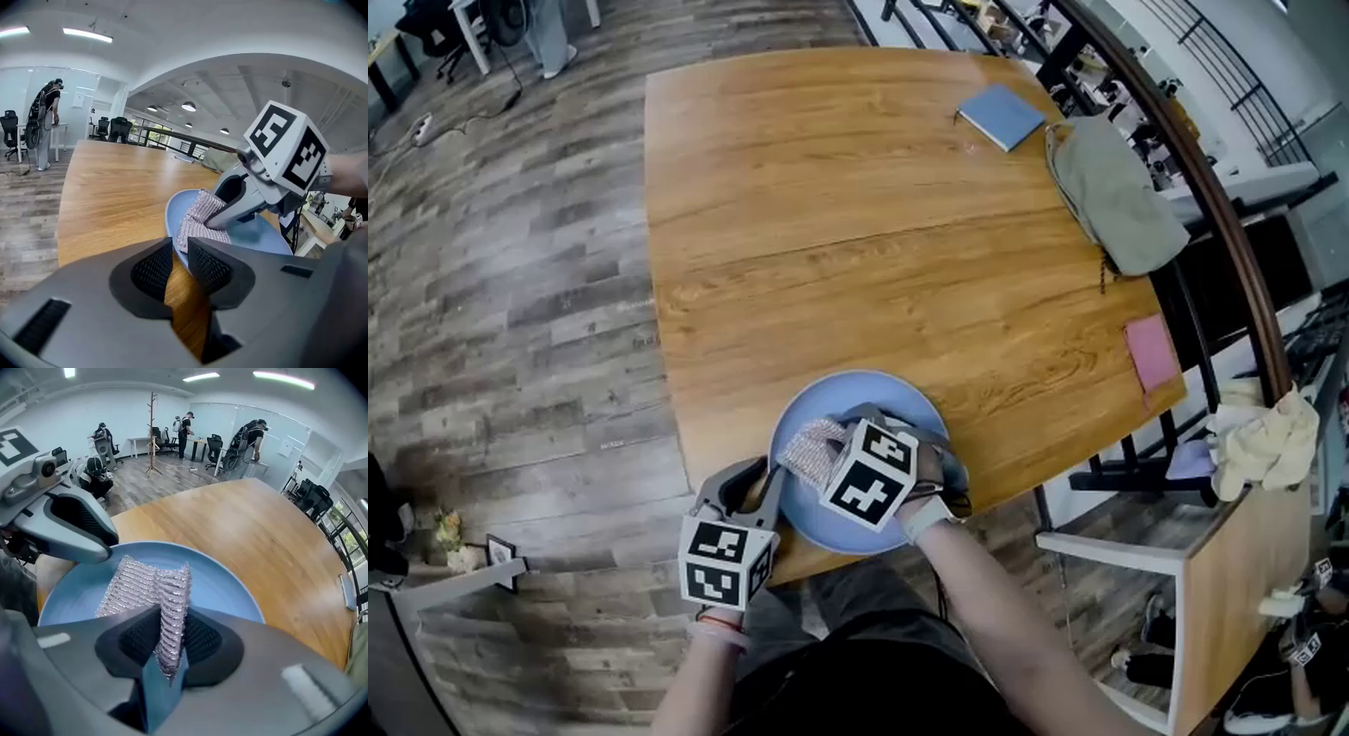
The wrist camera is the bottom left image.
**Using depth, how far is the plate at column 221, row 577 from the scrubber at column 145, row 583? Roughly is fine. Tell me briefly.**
roughly 9 centimeters

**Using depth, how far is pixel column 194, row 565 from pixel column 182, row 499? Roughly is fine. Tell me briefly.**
roughly 19 centimeters

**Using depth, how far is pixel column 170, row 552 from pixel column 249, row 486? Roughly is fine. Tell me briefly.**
roughly 49 centimeters

